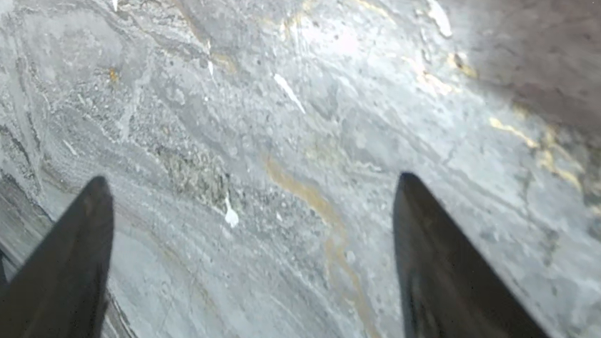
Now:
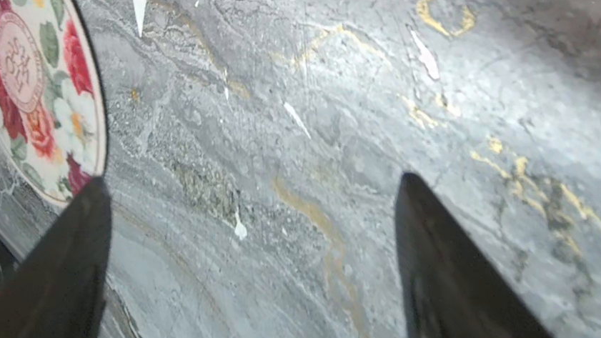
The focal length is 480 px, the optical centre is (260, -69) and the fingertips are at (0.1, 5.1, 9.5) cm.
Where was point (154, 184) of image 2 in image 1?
[138, 171]
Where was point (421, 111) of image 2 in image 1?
[431, 75]
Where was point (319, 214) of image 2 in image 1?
[316, 197]
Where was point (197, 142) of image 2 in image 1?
[181, 123]
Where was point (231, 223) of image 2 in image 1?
[221, 209]
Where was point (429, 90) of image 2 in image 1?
[440, 50]
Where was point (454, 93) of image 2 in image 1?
[470, 51]
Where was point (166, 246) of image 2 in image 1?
[153, 236]
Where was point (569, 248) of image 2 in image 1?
out of view
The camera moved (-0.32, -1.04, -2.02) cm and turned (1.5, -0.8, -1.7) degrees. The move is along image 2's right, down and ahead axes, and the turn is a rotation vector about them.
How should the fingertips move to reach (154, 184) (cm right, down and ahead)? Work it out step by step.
Match in image 1: (138, 171)
Lens distortion: small
Corrected for the turn = (138, 171) rotated by (-1.5, 0.8, 1.7) degrees = (136, 182)
Shift in x = 136 − 154 = -18 px
Pixels from centre = 136 − 260 = -124 px
Depth = (focal length × move right − pixels from centre × move ahead) / shift = (480 × (-0.32) − (-124) × (-2.02)) / (-18) = (-153.6 − 250.48) / (-18) = -404.08 / (-18) = 22.4 cm
Right of the camera ≈ -4.9 cm
Down from the camera ≈ 11.0 cm
From the fingertips = (right, down, depth) − fingertips = (-4.9, 11.0, 22.4) − (0.1, 5.1, 9.5) = (-5.0, 5.9, 12.9) cm
Between the fingers? no
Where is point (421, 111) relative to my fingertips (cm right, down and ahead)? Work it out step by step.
Match in image 1: (431, 75)
Lens distortion: small, but non-square pixels can throw off triangulation
Depth by eye ≈ 13.7 cm
Right of the camera ≈ 4.6 cm
Down from the camera ≈ 4.8 cm
From the fingertips = (right, down, depth) − fingertips = (4.6, 4.8, 13.7) − (0.1, 5.1, 9.5) = (4.5, -0.3, 4.2) cm
Between the fingers? no
